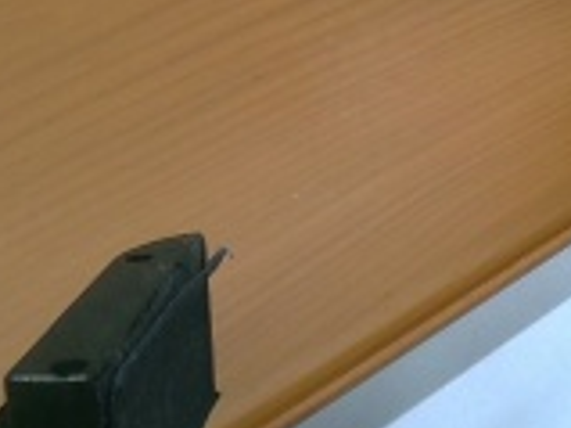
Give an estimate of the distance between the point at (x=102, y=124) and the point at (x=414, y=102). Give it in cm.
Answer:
7.8 cm
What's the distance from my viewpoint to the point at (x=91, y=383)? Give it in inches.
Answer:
2.8 in
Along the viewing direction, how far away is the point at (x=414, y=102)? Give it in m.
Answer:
0.202 m
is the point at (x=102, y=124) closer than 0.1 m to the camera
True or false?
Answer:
false
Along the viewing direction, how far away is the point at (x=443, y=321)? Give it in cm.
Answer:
15.8 cm
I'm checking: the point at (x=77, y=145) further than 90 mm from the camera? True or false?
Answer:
true
